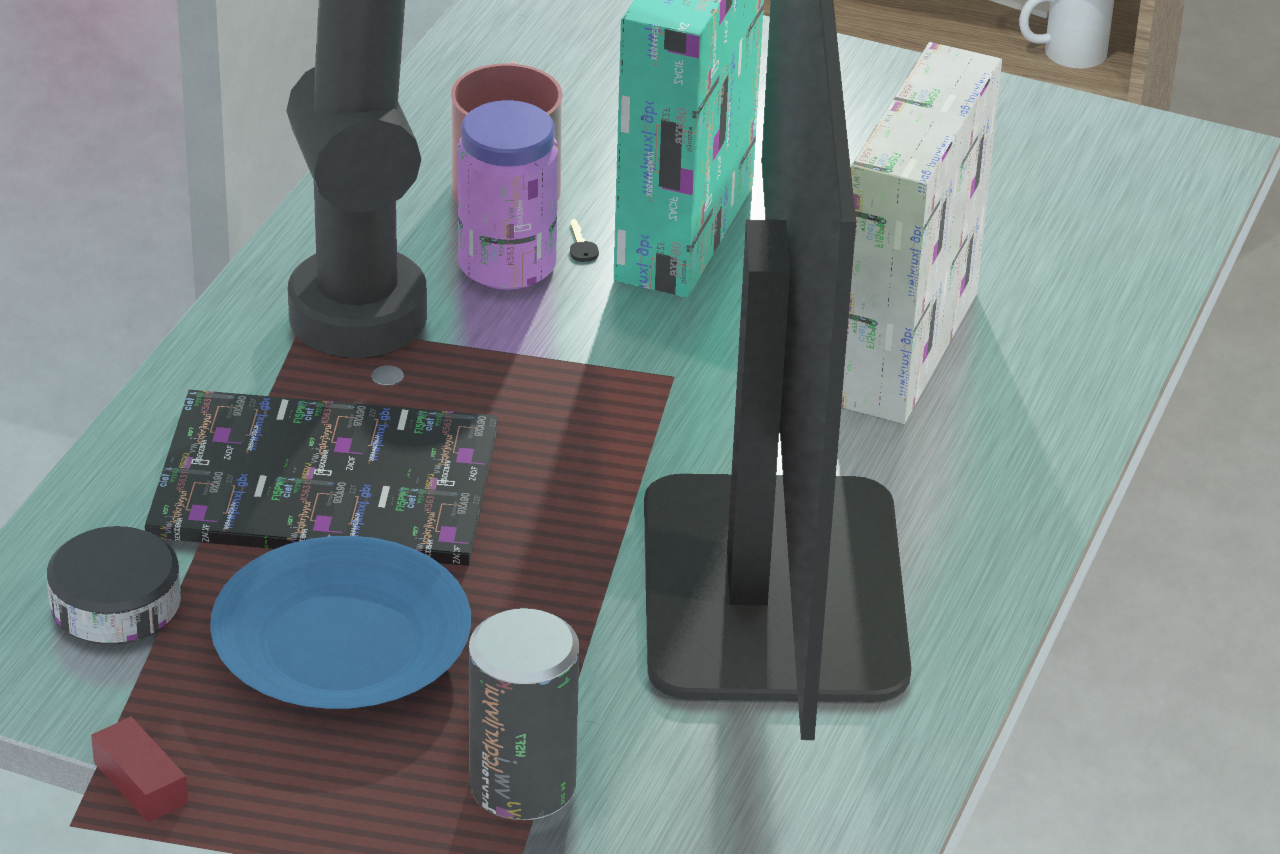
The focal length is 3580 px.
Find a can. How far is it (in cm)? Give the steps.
Position in the image: (113, 585)
Edge pixels: (48, 589), (179, 580)
Apparent size = √((179 - 48)² + (589 - 580)²) = 131 px
Actual size ≈ 8.4 cm
Depth = focal length · actual size / apparent size = 3580 · 8.4 / 131 = 229.6 cm
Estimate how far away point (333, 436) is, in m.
2.471
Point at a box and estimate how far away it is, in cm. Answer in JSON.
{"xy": [683, 135], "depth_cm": 254.1}
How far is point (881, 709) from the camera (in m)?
2.287
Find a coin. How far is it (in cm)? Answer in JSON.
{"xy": [387, 376], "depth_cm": 254.0}
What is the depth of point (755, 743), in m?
2.259
